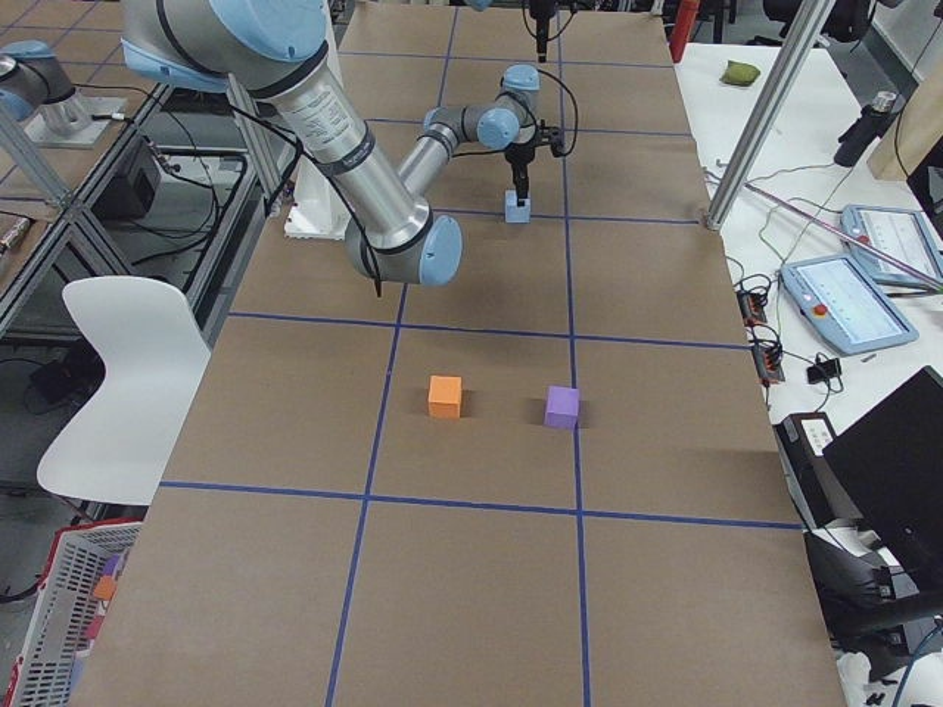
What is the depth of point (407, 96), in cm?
178.5
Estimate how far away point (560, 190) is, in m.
1.522
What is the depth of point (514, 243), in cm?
139.8
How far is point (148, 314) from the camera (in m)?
1.468
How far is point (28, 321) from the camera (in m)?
2.161
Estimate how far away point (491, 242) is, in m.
1.403
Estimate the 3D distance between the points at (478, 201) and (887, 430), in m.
1.050
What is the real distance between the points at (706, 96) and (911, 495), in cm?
161.5
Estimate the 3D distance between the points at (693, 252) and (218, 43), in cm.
116.2
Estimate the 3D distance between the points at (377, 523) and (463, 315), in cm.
50.3
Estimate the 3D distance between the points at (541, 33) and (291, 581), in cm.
143.0
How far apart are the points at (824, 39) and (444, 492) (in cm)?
110.7
